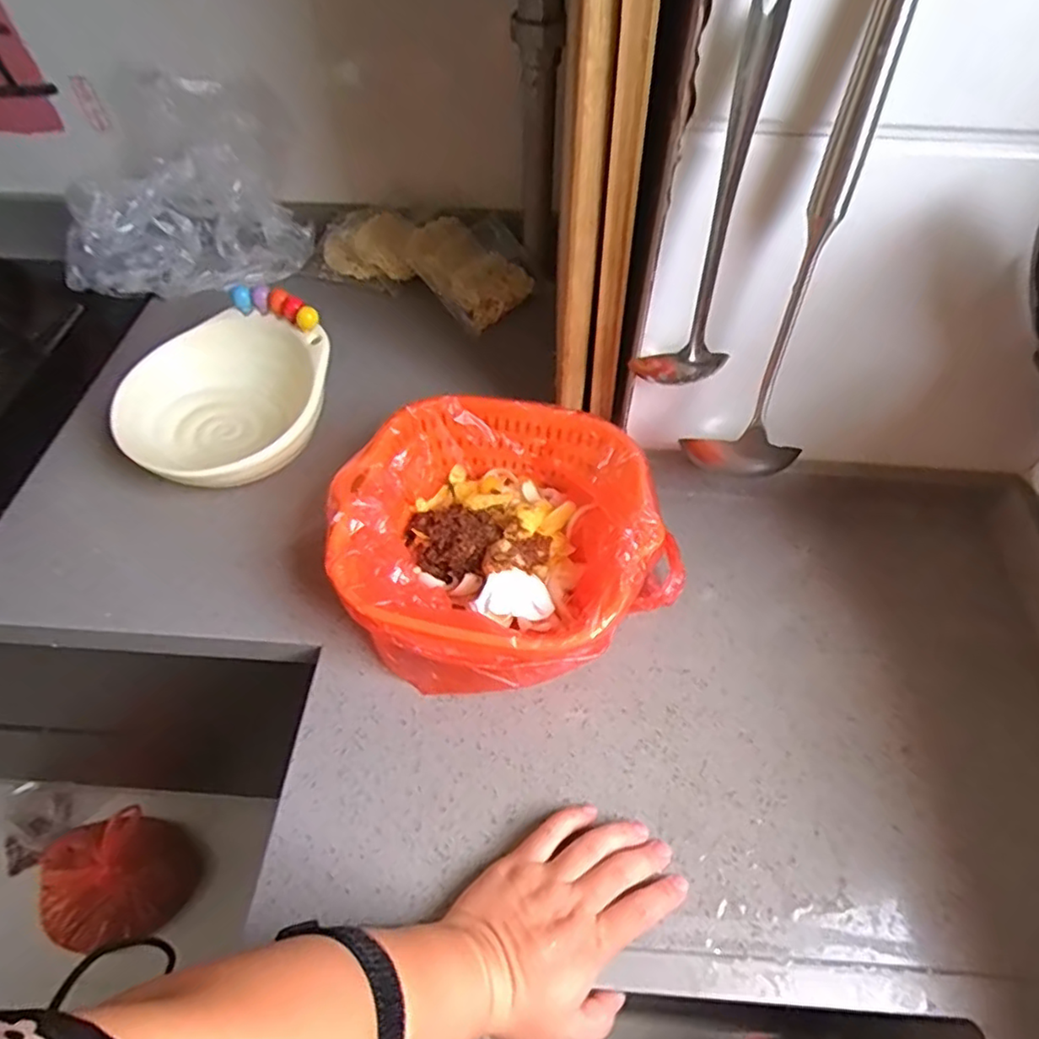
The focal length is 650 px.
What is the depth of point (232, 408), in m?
0.579
